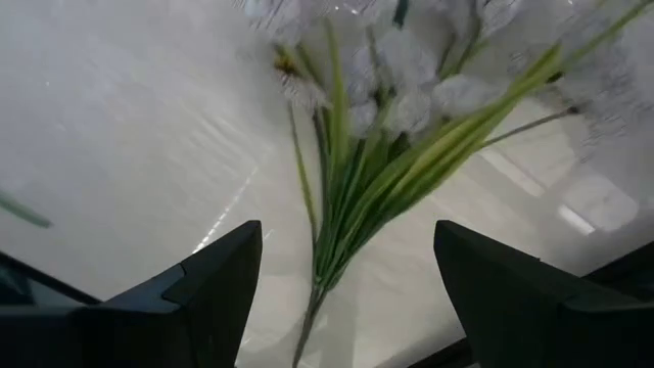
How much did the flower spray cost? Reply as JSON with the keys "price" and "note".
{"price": null, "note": "The photo doesn't show what it cost, so I can't tell."}
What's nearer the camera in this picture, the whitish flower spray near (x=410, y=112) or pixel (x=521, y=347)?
In the depth comparison of the whitish flower spray near (x=410, y=112) and pixel (x=521, y=347), the closer one is pixel (x=521, y=347).
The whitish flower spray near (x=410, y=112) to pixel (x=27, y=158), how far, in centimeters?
In the real scene, the whitish flower spray near (x=410, y=112) and pixel (x=27, y=158) are separated by 24.1 cm, point to point.
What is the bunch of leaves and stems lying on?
A pale, shiny surface
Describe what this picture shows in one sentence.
A spray of whitish flowers with long green leaves lies on a pale, shiny surface, with the dark jaws of a gripper on either side of its stem.
